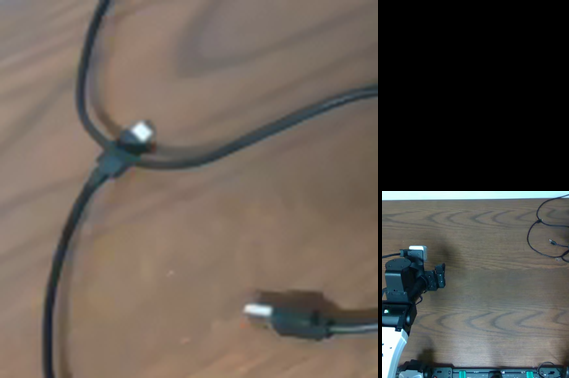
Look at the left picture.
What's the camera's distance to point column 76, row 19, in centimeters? 44.3 centimeters.
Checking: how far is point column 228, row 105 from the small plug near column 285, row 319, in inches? 4.2 inches.
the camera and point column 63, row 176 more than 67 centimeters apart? No.
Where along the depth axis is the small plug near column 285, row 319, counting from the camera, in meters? 0.319 meters.
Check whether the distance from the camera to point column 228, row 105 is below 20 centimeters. No.
